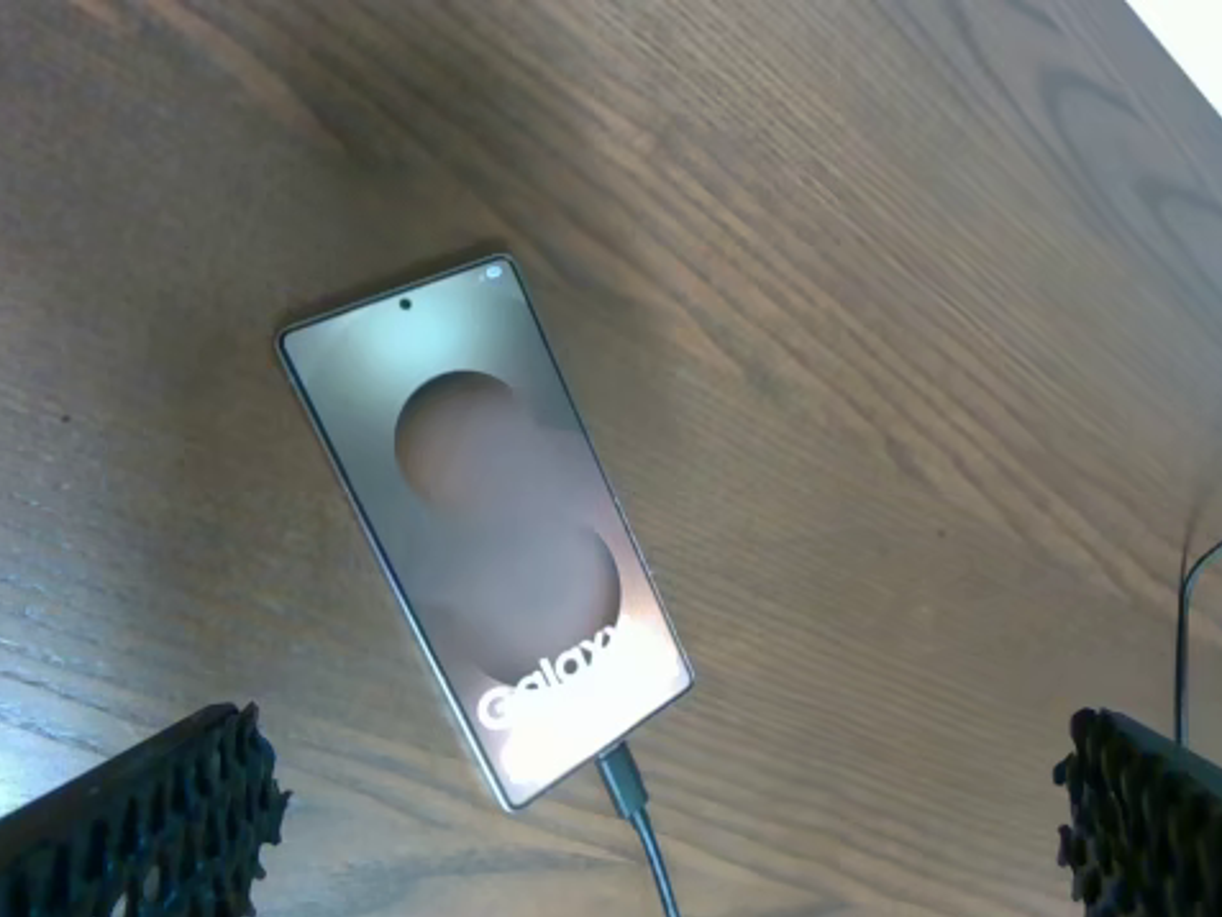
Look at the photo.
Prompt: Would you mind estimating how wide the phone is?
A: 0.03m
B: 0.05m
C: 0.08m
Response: C: 0.08m

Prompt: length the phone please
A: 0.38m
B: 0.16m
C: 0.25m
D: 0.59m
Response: B: 0.16m

